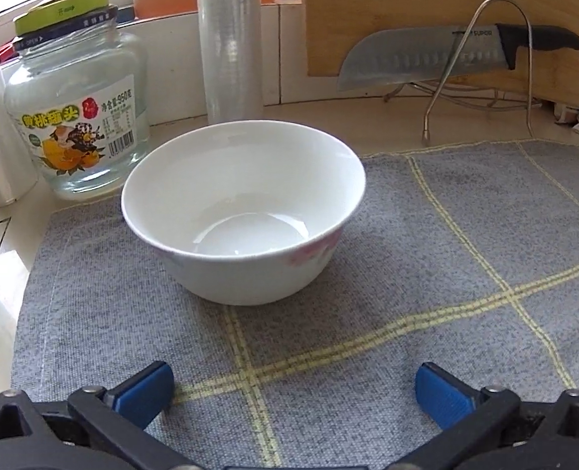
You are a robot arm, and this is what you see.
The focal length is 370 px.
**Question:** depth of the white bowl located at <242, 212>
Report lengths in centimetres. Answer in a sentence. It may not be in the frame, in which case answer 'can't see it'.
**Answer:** The white bowl located at <242, 212> has a depth from the camera of 20.2 cm.

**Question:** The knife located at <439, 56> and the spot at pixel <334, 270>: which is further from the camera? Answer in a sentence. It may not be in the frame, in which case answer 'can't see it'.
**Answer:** Between the knife located at <439, 56> and the spot at pixel <334, 270>, the object deeper in the scene is the knife located at <439, 56>.

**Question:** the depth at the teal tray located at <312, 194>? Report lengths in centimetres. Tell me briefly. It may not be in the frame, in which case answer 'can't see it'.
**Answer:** can't see it

